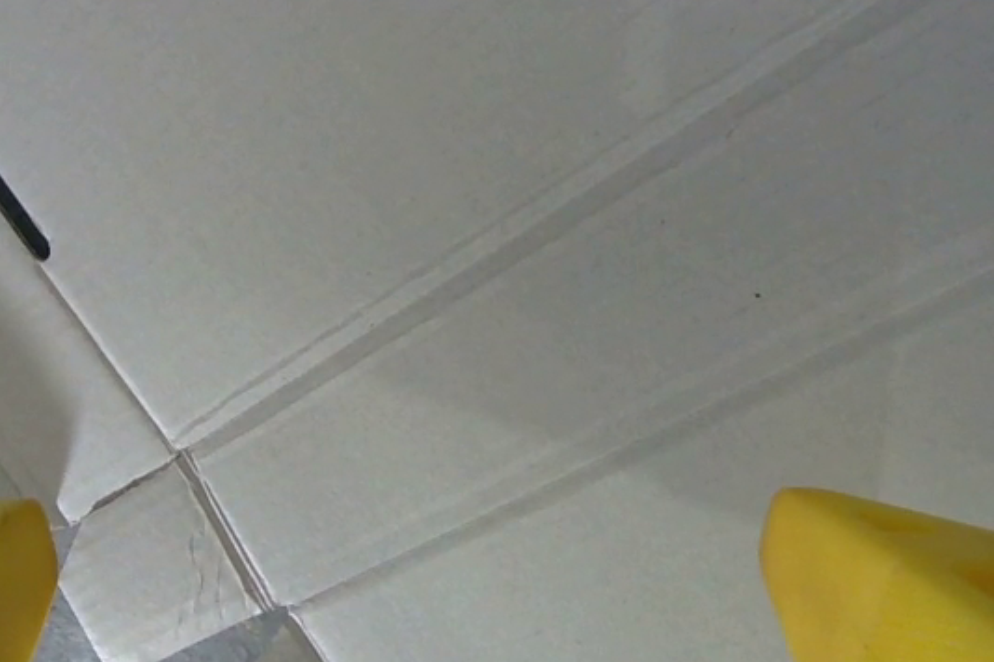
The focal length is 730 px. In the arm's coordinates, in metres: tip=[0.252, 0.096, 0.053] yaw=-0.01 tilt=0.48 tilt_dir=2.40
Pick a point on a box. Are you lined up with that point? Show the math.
Box: at (503, 179)
Spot straight below the gripper: (489, 422)
Gap right in the picture ≈ 0.003 m
Gap up in the picture ≈ 0.044 m
Picture right, in the arm's axes = (cos(yaw), sin(yaw)) = (cos(-0.01), sin(-0.01)) = (1.000, -0.010)
Picture up, in the arm's axes = (-sin(yaw), cos(yaw)) = (0.010, 1.000)
Move = gap right × picture right + gap up × picture up = 0.003 × (1.000, -0.010) + 0.044 × (0.010, 1.000) = (0.003, 0.044) m
Goal = tip + move = (0.252, 0.096) + (0.003, 0.044) = (0.255, 0.140) m
Distance to move = √(0.003² + 0.044²) = 0.044 m
Lined up (within 0.02 m)? 0.044 ≥ 0.02, so no
